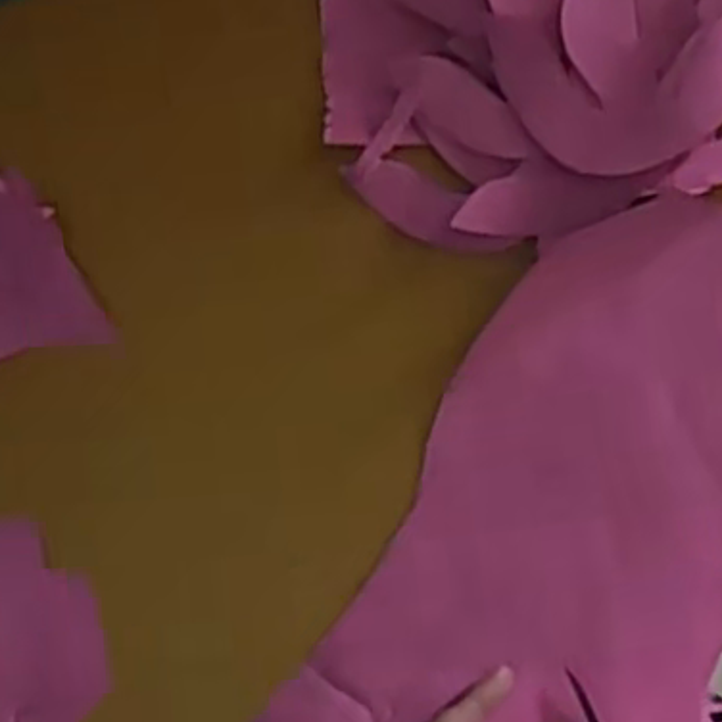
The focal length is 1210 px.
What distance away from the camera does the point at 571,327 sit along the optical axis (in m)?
0.61

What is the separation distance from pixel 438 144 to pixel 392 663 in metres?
0.27

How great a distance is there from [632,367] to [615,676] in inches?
5.95

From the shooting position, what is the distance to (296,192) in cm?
65.6

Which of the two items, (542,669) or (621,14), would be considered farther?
(621,14)

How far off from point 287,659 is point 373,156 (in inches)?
10.70

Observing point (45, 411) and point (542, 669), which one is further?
point (45, 411)

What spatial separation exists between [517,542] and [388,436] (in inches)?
3.73

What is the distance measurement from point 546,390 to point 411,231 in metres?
0.11

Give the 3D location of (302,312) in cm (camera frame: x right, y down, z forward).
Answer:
(-3.2, -2.6, 65.5)

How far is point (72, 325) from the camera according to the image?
657 mm

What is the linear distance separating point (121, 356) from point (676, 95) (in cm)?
31.7

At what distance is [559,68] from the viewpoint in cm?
63.9

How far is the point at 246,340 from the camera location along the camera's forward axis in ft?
2.15

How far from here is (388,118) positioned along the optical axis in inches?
25.55

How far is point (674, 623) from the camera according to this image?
57.8cm

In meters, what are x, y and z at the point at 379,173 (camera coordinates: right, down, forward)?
(0.009, -0.097, 0.647)

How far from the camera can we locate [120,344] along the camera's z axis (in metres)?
0.66

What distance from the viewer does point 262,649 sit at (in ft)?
2.10

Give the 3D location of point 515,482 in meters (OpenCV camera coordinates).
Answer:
(0.077, 0.062, 0.606)
